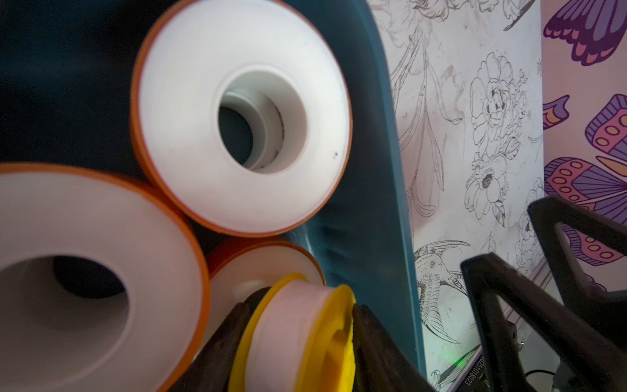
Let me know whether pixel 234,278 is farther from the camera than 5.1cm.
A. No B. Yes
B.
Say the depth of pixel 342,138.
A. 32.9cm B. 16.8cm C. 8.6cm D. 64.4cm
C.
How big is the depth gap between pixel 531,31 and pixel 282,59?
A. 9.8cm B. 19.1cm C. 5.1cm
B.
